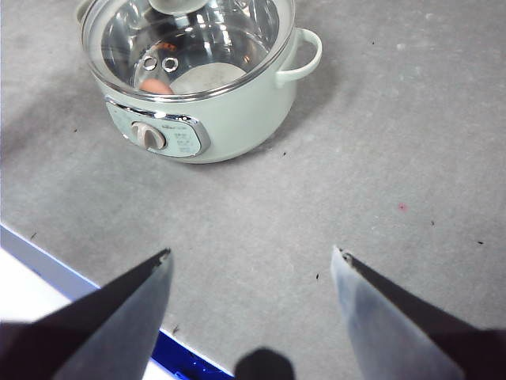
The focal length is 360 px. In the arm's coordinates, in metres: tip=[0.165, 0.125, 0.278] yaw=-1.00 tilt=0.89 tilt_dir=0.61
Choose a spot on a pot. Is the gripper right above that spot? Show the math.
Pot: pixel (228, 118)
Where the gripper would land: (270, 343)
Gap right in the image ≈ -0.040 m
Gap up in the image ≈ 0.208 m
Image right, in the arm's axes = (cos(yaw), sin(yaw)) = (cos(-1.00), sin(-1.00)) = (0.540, -0.841)
Image up, in the arm's axes = (-sin(yaw), cos(yaw)) = (0.841, 0.540)
Move = gap right × image right + gap up × image up = -0.040 × (0.540, -0.841) + 0.208 × (0.841, 0.540) = (0.153, 0.146) m
Goal = tip + move = (0.165, 0.125) + (0.153, 0.146) = (0.318, 0.271) m
Length of the move = √(0.153² + 0.146²) = 0.211 m
Lined up (within 0.02 m)? 0.211 ≥ 0.02, so no
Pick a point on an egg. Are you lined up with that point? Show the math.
Egg: pixel (156, 86)
Where the gripper would land: (270, 343)
Gap right in the image ≈ -0.132 m
Gap up in the image ≈ 0.275 m
Image right, in the arm's axes = (cos(yaw), sin(yaw)) = (cos(-1.00), sin(-1.00)) = (0.540, -0.841)
Image up, in the arm's axes = (-sin(yaw), cos(yaw)) = (0.841, 0.540)
Move = gap right × image right + gap up × image up = -0.132 × (0.540, -0.841) + 0.275 × (0.841, 0.540) = (0.160, 0.260) m
Goal = tip + move = (0.165, 0.125) + (0.160, 0.260) = (0.325, 0.385) m
Length of the move = √(0.160² + 0.260²) = 0.305 m
Lined up (within 0.02 m)? 0.305 ≥ 0.02, so no
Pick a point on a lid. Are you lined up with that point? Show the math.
Lid: pixel (189, 40)
Where the gripper would land: (270, 343)
Gap right in the image ≈ -0.105 m
Gap up in the image ≈ 0.370 m
Image right, in the arm's axes = (cos(yaw), sin(yaw)) = (cos(-1.00), sin(-1.00)) = (0.540, -0.841)
Image up, in the arm's axes = (-sin(yaw), cos(yaw)) = (0.841, 0.540)
Move = gap right × image right + gap up × image up = -0.105 × (0.540, -0.841) + 0.370 × (0.841, 0.540) = (0.254, 0.288) m
Goal = tip + move = (0.165, 0.125) + (0.254, 0.288) = (0.419, 0.413) m
Length of the move = √(0.254² + 0.288²) = 0.384 m
Lined up (within 0.02 m)? 0.384 ≥ 0.02, so no
